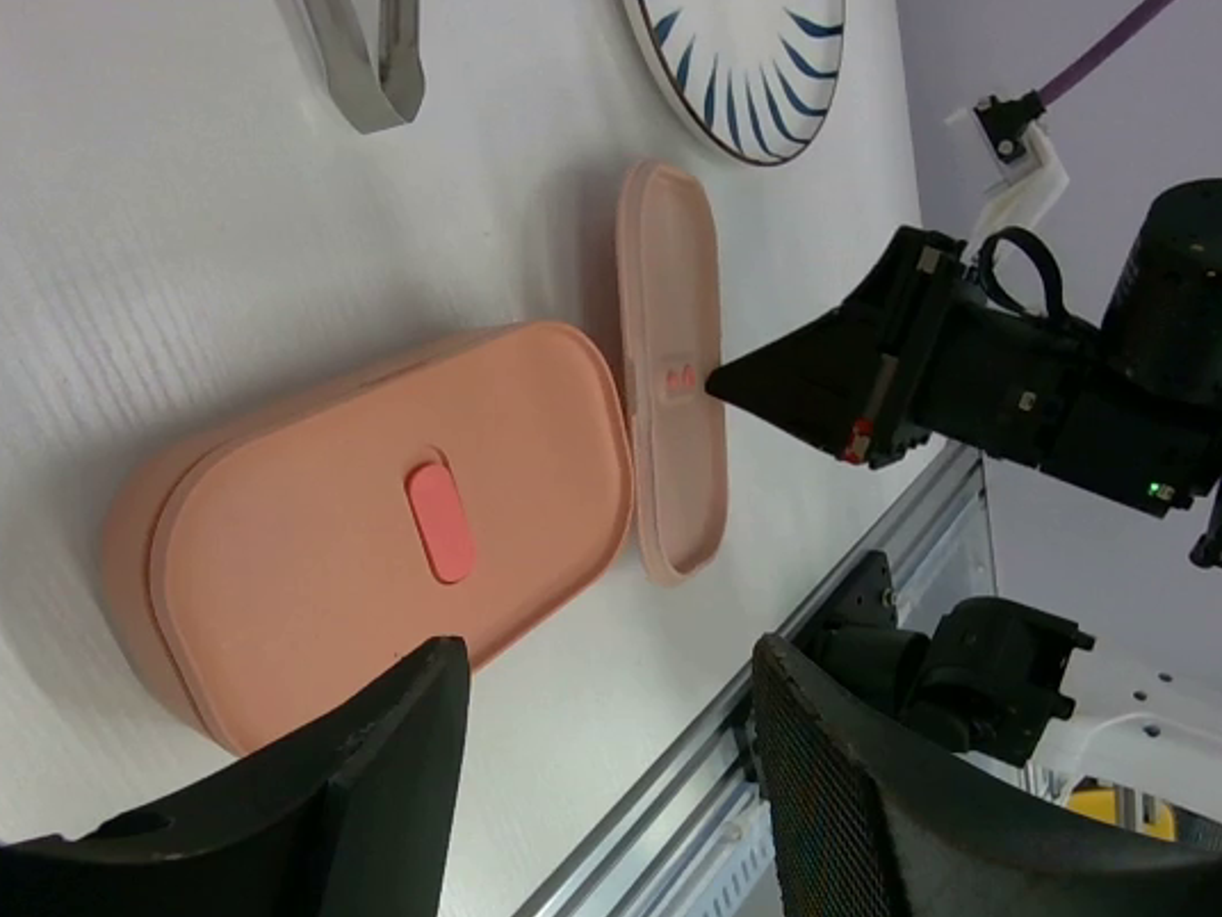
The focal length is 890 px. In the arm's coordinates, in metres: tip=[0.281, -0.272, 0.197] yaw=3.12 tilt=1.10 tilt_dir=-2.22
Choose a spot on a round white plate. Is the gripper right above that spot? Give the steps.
Round white plate: pixel (746, 62)
Going straight down, the gripper lands at: (238, 594)
Error right in the picture ≈ 0.298 m
Error up in the picture ≈ 0.249 m
Picture right, in the arm's axes = (cos(yaw), sin(yaw)) = (cos(3.12), sin(3.12)) = (-1.000, 0.022)
Picture up, in the arm's axes = (-sin(yaw), cos(yaw)) = (-0.022, -1.000)
Move = error right * picture right + error up * picture up = 0.298 * (-1.000, 0.022) + 0.249 * (-0.022, -1.000) = (-0.303, -0.242) m
Target = tip + move = (0.281, -0.272) + (-0.303, -0.242) = (-0.022, -0.514) m
Distance to move = sqrt((-0.303)^2 + (-0.242)^2) = 0.388 m
Lined up (within 0.02 m)? 0.388 >= 0.02, so no
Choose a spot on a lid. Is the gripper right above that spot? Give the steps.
Lid: pixel (664, 220)
Going straight down, the gripper lands at: (238, 594)
Error right in the picture ≈ 0.207 m
Error up in the picture ≈ 0.145 m
Picture right, in the arm's axes = (cos(yaw), sin(yaw)) = (cos(3.12), sin(3.12)) = (-1.000, 0.022)
Picture up, in the arm's axes = (-sin(yaw), cos(yaw)) = (-0.022, -1.000)
Move = error right * picture right + error up * picture up = 0.207 * (-1.000, 0.022) + 0.145 * (-0.022, -1.000) = (-0.210, -0.140) m
Target = tip + move = (0.281, -0.272) + (-0.210, -0.140) = (0.071, -0.412) m
Distance to move = sqrt((-0.210)^2 + (-0.140)^2) = 0.252 m
Lined up (within 0.02 m)? 0.252 >= 0.02, so no
